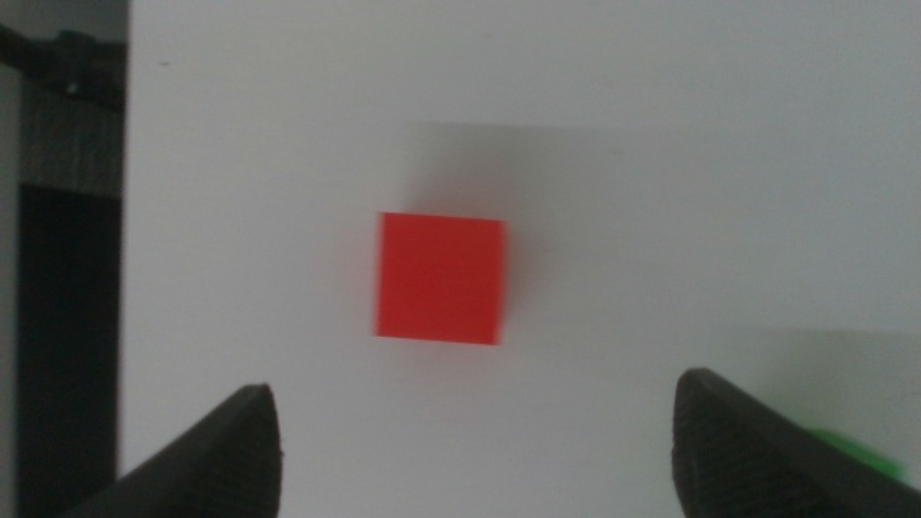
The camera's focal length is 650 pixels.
Relative to where the hand is now, is the red cube @ (441, 278) left or right?
left
Along the approach direction, how far is the red cube @ (441, 278) past the fingertips? Use cm.
13.5
